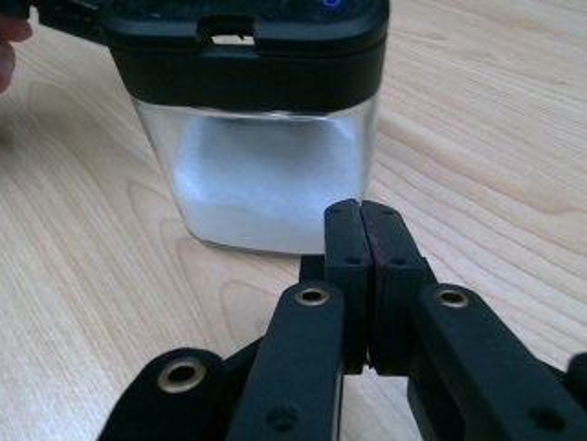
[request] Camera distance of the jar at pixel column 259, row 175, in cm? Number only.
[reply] 13.1
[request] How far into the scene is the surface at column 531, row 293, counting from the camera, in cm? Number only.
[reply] 13.5
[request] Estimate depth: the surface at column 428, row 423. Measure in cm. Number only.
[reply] 6.7
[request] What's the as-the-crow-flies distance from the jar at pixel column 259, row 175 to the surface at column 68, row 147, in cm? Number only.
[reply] 13.2
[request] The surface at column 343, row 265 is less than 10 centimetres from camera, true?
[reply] Yes.
